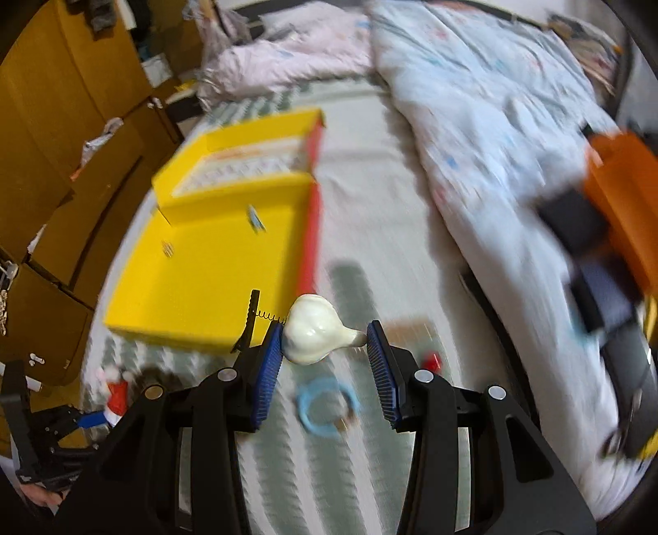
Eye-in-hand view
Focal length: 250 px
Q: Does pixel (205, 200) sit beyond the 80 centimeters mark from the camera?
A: no
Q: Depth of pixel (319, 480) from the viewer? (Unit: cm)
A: 20.0 centimeters
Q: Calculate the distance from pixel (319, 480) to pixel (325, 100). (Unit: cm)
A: 83.9 centimeters
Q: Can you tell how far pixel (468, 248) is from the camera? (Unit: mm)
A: 291 millimeters
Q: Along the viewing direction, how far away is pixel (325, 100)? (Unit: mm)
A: 641 millimeters
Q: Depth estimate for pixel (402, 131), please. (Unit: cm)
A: 49.6 centimeters
